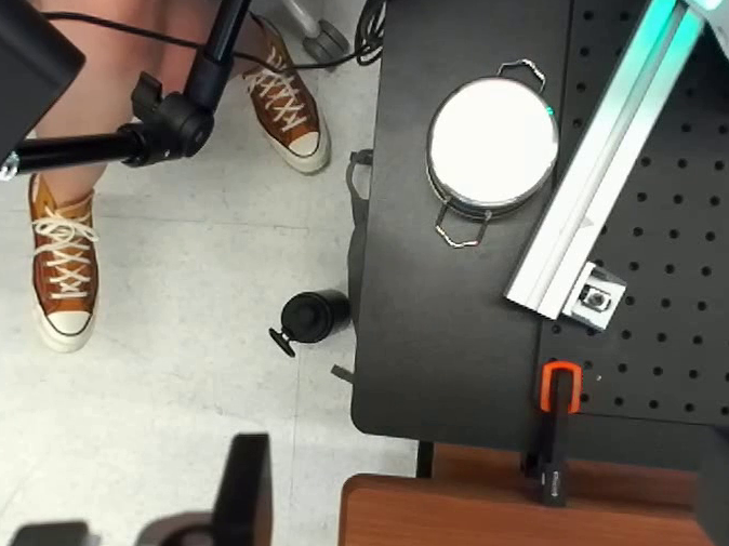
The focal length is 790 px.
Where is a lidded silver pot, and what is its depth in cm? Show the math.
Location: (492, 143)
Edge pixels: (442, 100), (529, 197)
Span in pixels = √((529 − 442)² + (197 − 100)²) = 130 px
Actual span ≈ 8.6 cm
Distance from the camera = focal length × actual span / span in pixels = 790 × 8.6 / 130 = 52.3 cm
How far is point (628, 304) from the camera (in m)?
0.600
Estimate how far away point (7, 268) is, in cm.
155.3
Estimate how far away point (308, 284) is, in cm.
148.1
